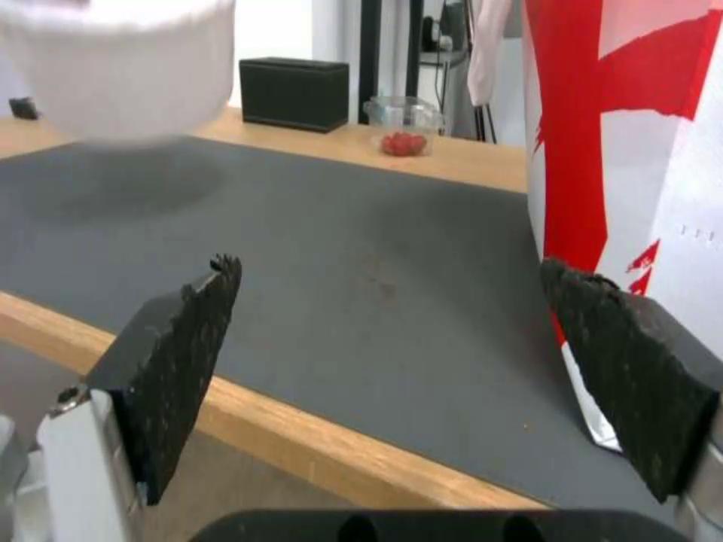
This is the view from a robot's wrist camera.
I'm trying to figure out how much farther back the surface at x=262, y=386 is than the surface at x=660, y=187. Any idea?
6.0 centimetres
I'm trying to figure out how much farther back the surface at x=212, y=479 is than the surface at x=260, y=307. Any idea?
77.3 centimetres
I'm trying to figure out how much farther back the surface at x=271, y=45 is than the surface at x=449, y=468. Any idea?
67.4 centimetres
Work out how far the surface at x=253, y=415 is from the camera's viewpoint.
21.8 centimetres
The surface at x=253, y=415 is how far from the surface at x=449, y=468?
11.5 centimetres
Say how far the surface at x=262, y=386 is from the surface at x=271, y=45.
79.5 centimetres
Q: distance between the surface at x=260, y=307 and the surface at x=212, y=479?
96.0 centimetres
